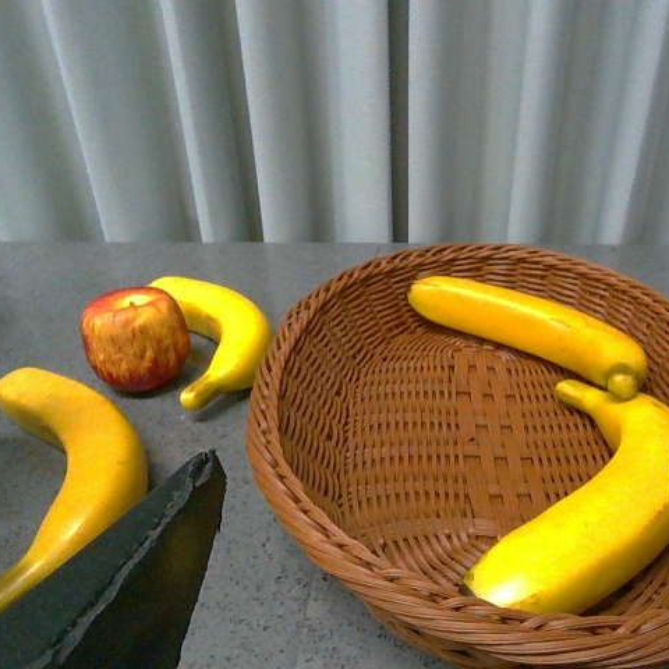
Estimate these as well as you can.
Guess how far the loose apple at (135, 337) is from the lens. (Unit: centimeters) The depth is 36.6 centimeters.
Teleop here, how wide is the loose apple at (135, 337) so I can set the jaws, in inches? Roughly 2.7 inches.
